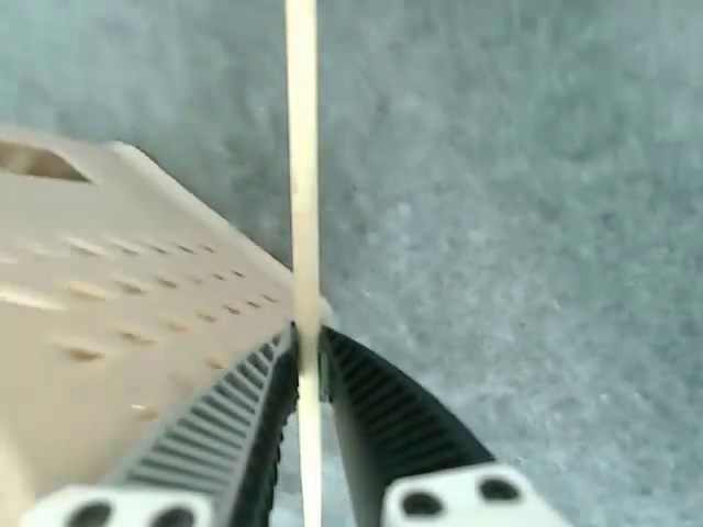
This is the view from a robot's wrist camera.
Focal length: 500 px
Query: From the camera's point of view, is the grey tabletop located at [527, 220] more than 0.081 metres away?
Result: Yes.
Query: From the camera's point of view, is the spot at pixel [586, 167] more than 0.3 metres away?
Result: No.
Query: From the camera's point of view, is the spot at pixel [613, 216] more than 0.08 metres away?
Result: Yes.
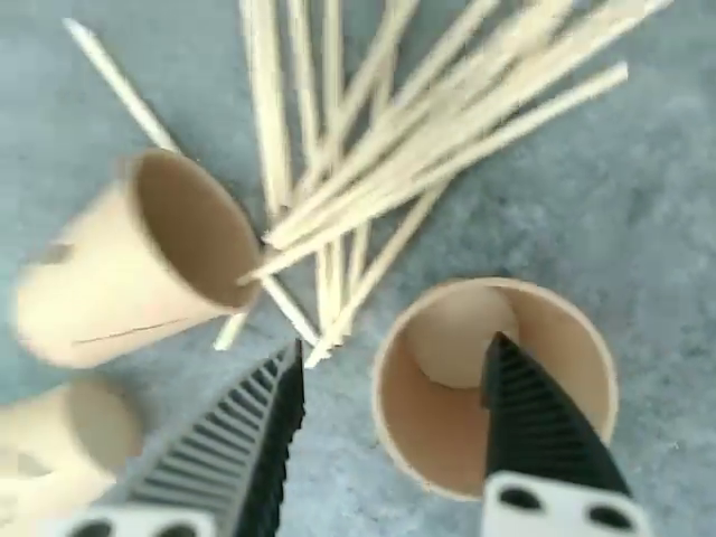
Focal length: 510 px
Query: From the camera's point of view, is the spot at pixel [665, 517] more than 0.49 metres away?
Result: No.
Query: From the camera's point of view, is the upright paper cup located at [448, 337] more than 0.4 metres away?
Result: No.
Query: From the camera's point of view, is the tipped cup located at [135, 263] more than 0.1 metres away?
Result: Yes.
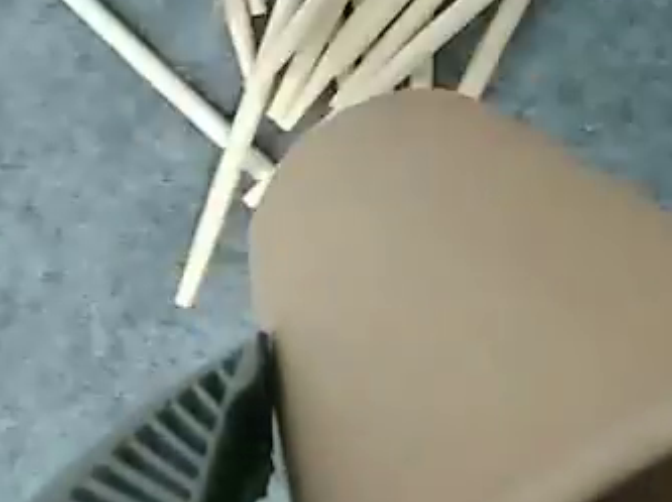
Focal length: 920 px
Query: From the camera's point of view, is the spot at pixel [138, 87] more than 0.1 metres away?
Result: Yes.
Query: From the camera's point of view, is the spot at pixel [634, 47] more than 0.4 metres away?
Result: No.
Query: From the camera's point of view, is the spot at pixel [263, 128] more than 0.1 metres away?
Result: Yes.
